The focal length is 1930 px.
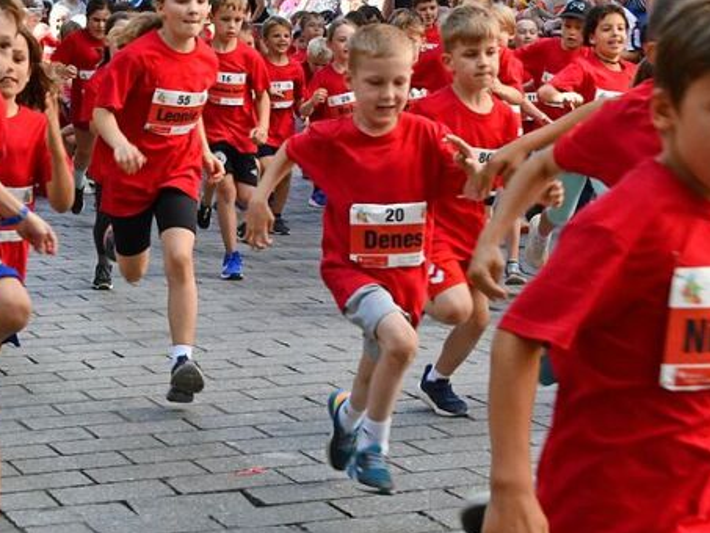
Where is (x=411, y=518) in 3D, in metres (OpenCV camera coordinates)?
(0.18, 0.82, 6.33)

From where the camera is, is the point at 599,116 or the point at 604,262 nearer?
the point at 604,262

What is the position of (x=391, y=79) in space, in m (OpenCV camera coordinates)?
(0.13, -0.68, 7.00)

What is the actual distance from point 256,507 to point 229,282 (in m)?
6.22

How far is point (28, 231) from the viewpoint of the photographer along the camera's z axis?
6.05m

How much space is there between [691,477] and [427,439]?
440 cm

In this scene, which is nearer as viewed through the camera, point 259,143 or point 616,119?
point 616,119

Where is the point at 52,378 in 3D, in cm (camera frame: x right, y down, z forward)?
(-142, 53, 905)

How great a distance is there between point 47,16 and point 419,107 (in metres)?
20.6

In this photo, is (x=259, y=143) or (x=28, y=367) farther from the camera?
(x=259, y=143)

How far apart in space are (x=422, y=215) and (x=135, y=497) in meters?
1.49

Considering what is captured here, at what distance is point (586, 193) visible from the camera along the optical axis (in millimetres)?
13297

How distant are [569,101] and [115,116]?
2.98m

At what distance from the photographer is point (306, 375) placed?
30.0 ft

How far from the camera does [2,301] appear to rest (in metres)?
6.87

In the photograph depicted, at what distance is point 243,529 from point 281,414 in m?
1.99

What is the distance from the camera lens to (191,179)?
31.0 feet

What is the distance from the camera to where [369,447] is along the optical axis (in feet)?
21.9

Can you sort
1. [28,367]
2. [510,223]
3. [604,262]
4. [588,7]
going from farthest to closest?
[588,7], [28,367], [510,223], [604,262]

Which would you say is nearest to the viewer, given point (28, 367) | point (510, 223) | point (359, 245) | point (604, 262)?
point (604, 262)

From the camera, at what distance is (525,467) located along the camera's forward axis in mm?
3140

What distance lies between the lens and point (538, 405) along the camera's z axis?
867cm

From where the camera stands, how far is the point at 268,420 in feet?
26.3
